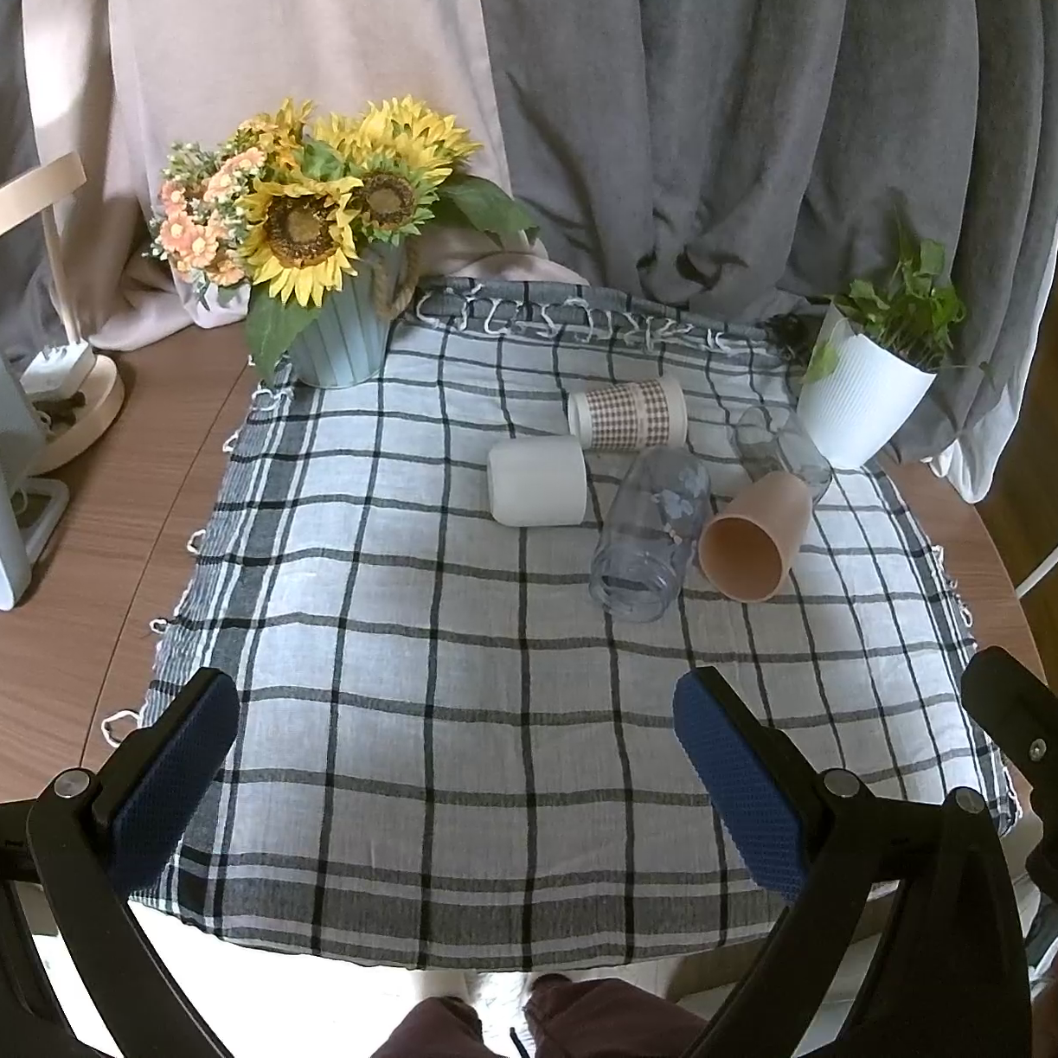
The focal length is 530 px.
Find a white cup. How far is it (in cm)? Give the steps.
Location: (536, 477)
Edge pixels: (488, 483), (586, 480)
Size in pixels = sqrt((586 - 488)^2 + (483 - 480)^2) = 98 px
True size ≈ 6.9 cm
Distance from the camera = focal length * true size / size in pixels = 530 * 6.9 / 98 = 37.3 cm
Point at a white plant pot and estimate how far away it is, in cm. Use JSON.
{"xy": [858, 395], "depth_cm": 40.9}
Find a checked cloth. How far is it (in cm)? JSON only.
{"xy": [454, 779], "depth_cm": 28.8}
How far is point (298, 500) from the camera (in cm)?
41.5
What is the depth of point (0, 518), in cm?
29.5
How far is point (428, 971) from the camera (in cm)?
21.6
